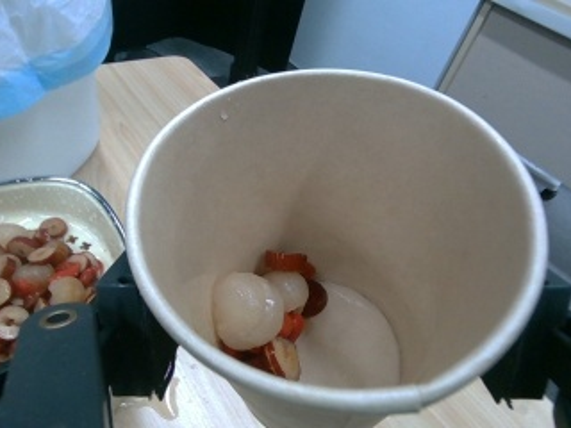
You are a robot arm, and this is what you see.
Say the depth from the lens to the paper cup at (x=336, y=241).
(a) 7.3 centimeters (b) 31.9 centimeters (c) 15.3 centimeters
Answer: c
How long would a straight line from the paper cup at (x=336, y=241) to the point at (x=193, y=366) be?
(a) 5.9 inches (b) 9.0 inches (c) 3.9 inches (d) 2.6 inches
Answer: b
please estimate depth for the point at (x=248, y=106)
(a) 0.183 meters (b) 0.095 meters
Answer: b
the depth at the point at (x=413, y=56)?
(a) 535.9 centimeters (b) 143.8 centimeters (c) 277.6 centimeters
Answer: b
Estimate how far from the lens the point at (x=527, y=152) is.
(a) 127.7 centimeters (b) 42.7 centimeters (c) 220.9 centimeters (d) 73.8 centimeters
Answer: a
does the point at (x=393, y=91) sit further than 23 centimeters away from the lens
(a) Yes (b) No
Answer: b
